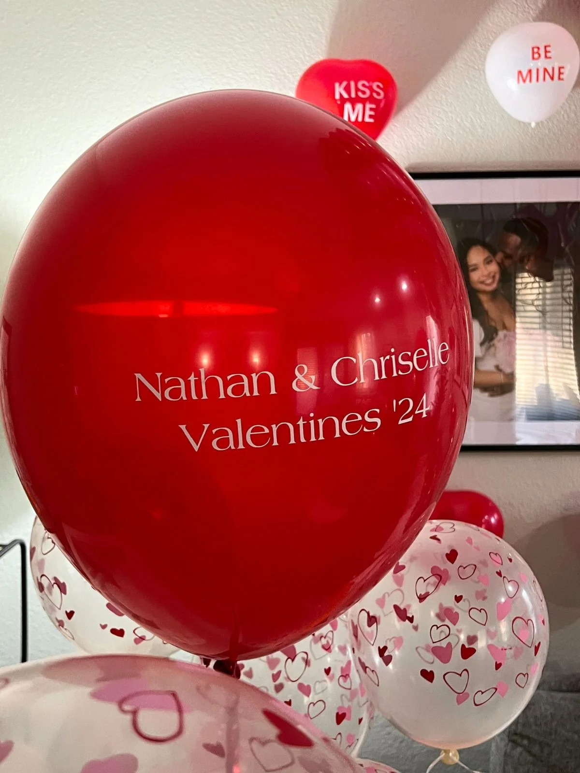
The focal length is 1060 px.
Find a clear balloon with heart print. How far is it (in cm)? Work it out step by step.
Position in the image: (452, 637)
Endpoints: (432, 745), (472, 525)
Span in pixels = sqrt((472 - 432)^2 + (745 - 525)^2) = 224 px
Real span: about 31.3 cm
Distance from the camera = focal length * real span / span in pixels = 1060 * 31.3 / 224 = 148.1 cm
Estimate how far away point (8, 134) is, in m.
2.17
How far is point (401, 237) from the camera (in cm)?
107.9
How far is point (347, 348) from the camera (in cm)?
103.6
